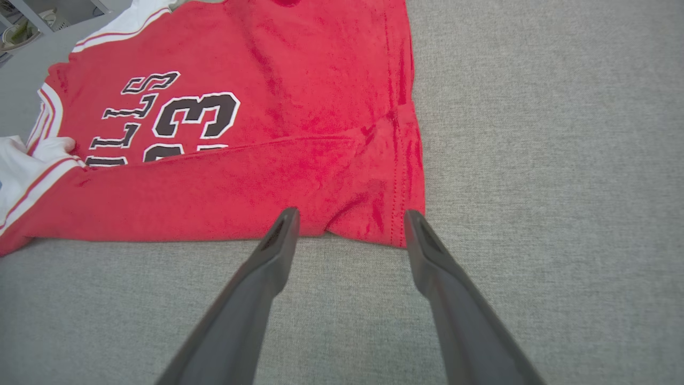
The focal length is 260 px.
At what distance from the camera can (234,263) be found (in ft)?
0.577

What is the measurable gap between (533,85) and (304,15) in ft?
0.630

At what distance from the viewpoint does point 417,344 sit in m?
0.141

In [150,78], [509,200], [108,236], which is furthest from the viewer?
[150,78]

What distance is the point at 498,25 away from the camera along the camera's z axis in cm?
19.7

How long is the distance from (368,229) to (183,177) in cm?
14.9

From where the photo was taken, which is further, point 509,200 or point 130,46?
point 130,46

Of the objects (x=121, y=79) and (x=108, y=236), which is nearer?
(x=108, y=236)

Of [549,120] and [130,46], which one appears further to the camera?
[130,46]

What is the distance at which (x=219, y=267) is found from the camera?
17.8cm

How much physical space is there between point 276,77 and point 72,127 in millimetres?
236

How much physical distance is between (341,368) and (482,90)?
198 mm

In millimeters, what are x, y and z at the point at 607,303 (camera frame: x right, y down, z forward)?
(136, 58, 127)

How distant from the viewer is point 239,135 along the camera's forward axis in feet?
0.665

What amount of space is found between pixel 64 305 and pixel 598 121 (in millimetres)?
413

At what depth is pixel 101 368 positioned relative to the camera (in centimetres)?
18.3

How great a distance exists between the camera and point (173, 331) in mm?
174

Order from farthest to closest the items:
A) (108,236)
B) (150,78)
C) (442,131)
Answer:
(150,78) > (108,236) > (442,131)

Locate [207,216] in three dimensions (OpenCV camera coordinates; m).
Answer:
(-0.095, 0.018, 0.184)

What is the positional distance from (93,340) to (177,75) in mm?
235

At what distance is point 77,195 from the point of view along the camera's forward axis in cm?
21.1

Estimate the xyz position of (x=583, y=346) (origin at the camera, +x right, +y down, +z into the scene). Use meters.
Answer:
(0.121, 0.078, 0.125)

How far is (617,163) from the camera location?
0.478ft
